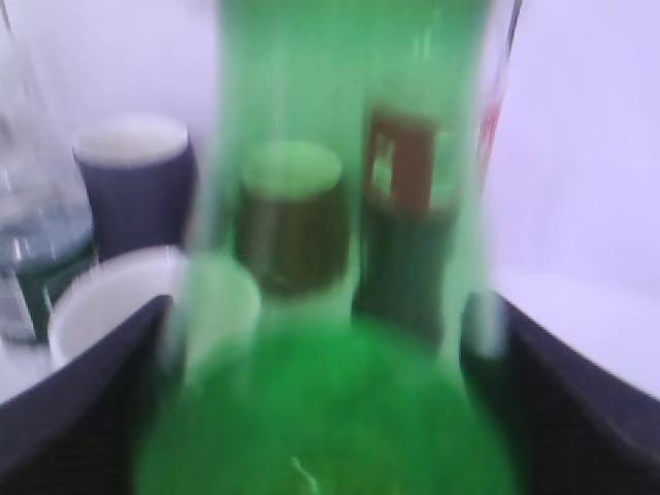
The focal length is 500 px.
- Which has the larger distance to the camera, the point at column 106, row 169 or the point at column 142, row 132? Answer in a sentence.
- Between the point at column 142, row 132 and the point at column 106, row 169, the one that lies farther from the camera is the point at column 142, row 132.
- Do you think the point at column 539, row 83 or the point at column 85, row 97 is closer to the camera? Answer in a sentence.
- Measured from the camera, the closer of the point at column 539, row 83 and the point at column 85, row 97 is the point at column 539, row 83.
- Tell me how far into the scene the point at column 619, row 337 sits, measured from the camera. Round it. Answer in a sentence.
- Along the camera's viewing axis, the point at column 619, row 337 is 40 cm out.
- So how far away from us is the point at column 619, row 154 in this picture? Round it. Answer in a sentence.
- The point at column 619, row 154 has a depth from the camera of 42 cm.
